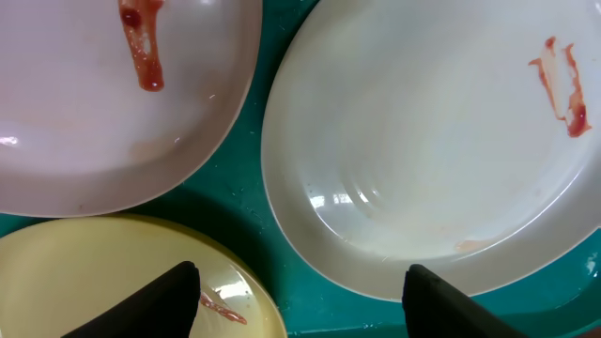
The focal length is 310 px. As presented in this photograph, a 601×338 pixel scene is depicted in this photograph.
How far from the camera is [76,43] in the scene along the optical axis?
122 mm

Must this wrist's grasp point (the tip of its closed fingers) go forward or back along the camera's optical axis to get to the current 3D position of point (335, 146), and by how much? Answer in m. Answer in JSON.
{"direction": "forward", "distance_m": 0.055}

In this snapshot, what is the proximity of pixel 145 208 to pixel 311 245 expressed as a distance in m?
0.09

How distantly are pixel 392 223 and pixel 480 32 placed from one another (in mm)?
104

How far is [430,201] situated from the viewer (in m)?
0.17

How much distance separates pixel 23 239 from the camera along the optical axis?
0.502ft

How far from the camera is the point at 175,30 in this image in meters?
0.12

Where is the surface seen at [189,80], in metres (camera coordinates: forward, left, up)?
(0.133, 0.050, 0.039)

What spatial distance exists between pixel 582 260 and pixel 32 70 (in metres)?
0.33

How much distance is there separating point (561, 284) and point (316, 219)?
0.621 ft

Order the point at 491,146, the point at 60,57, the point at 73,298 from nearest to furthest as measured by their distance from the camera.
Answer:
the point at 60,57 < the point at 491,146 < the point at 73,298

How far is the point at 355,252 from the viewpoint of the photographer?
17.9cm

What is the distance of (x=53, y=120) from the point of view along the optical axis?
13.5 centimetres

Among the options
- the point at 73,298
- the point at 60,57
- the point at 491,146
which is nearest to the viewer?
the point at 60,57

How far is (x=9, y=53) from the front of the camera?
122mm

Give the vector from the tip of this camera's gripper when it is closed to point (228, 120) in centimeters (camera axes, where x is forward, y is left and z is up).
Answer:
(3.0, 3.0, 5.4)

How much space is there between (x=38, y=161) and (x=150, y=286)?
0.11 m

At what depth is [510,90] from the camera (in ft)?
0.48

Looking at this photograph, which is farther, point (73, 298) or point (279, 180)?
point (73, 298)

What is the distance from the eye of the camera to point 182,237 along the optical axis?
15.4cm

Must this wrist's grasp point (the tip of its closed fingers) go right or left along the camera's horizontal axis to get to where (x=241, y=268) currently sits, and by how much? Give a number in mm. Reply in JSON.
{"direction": "left", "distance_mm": 32}

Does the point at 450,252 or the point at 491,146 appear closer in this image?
the point at 491,146

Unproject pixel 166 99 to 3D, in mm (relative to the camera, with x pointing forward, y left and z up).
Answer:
(136, 61, 32)

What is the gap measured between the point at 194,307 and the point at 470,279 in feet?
0.58

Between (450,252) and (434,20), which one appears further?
(450,252)

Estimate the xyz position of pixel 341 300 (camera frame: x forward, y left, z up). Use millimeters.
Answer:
(206, -26, -89)

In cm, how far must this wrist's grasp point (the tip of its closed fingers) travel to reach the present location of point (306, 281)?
10.8
